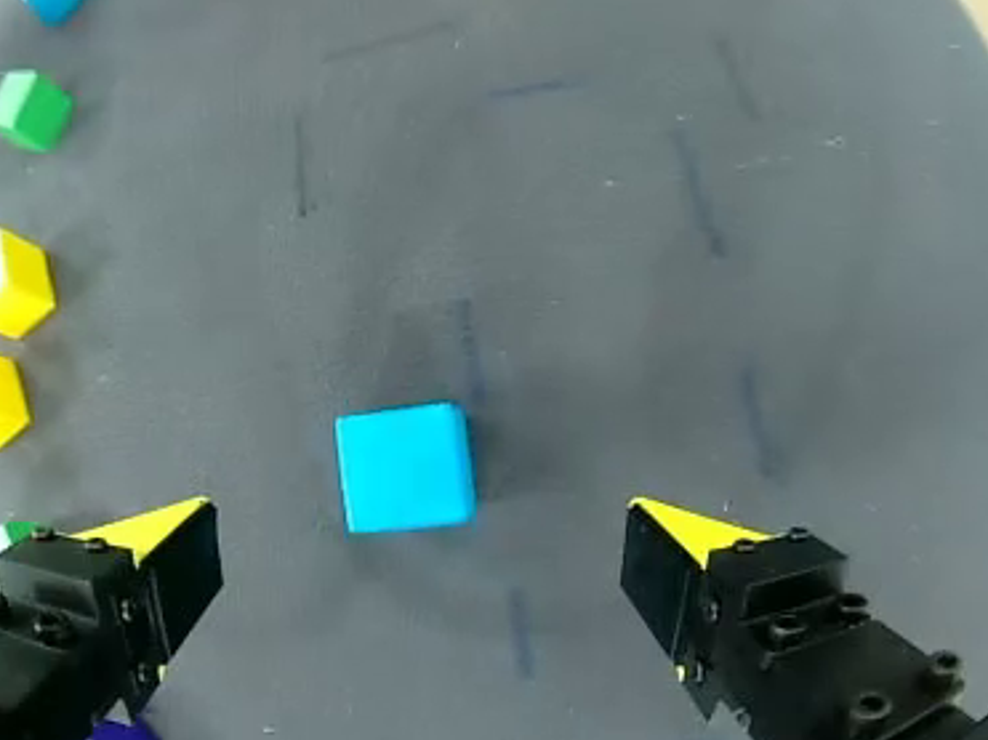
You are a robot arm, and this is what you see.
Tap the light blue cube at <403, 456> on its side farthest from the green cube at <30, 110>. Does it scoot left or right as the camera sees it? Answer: left
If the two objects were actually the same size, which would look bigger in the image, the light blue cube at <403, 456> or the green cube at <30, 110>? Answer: the light blue cube
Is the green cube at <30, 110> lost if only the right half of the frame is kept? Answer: yes
